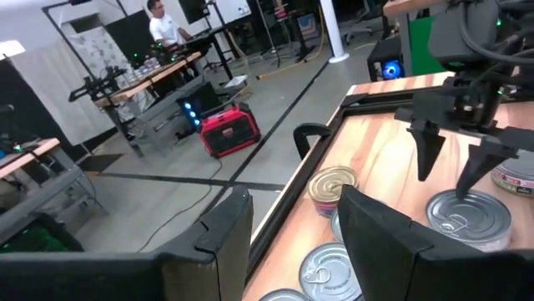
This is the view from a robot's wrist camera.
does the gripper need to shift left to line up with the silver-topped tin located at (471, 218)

no

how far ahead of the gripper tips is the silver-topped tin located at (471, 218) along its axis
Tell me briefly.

Still 18.0cm.

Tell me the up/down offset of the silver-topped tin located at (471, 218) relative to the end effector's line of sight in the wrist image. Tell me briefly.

The silver-topped tin located at (471, 218) is 12.9cm down.

